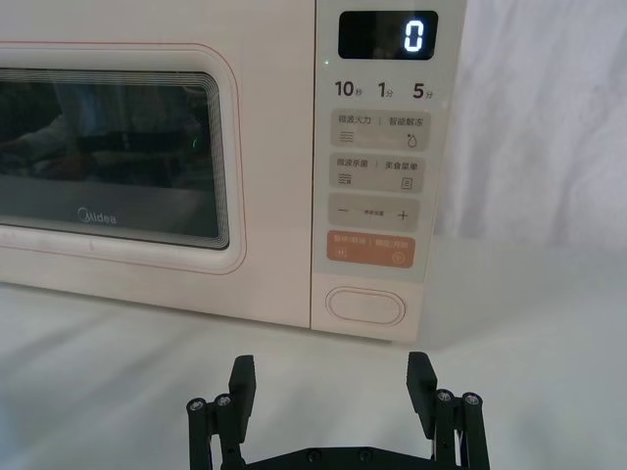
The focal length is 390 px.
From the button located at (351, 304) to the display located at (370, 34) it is 6.8in.
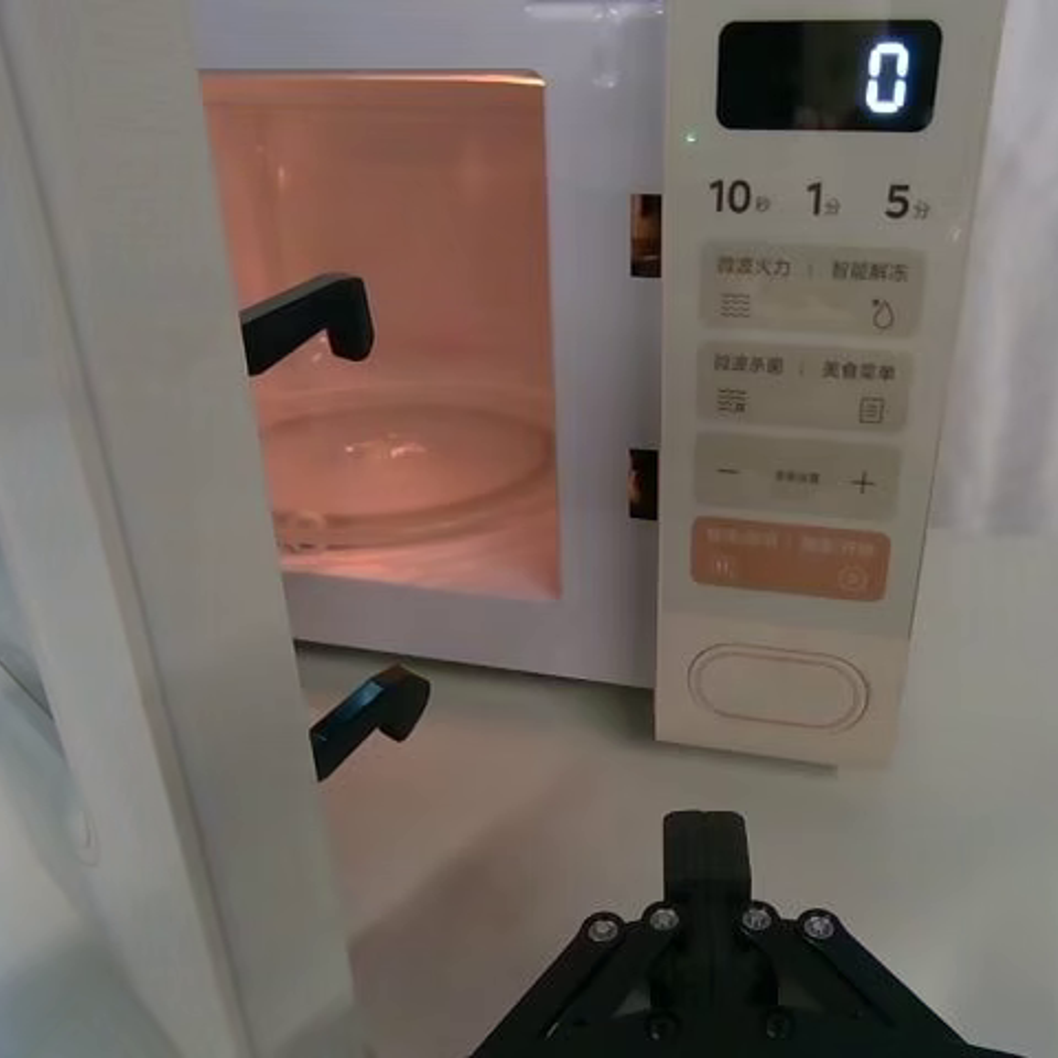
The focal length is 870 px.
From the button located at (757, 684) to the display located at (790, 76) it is 6.8in.
